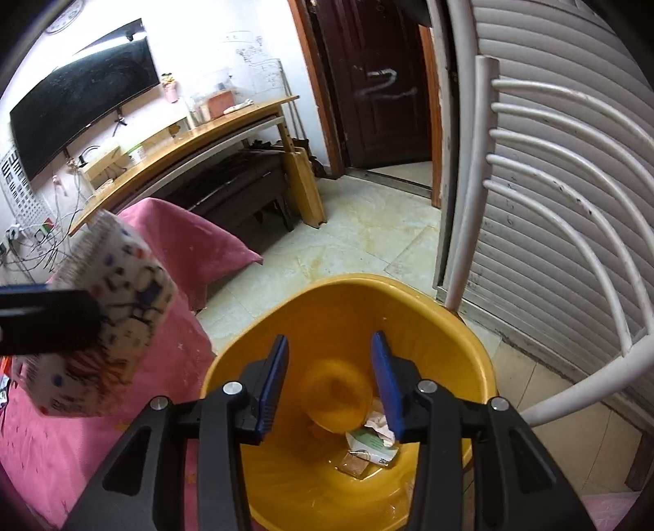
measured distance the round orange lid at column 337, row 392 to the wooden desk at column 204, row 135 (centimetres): 97
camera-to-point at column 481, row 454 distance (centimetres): 5
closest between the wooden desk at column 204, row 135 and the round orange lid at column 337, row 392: round orange lid
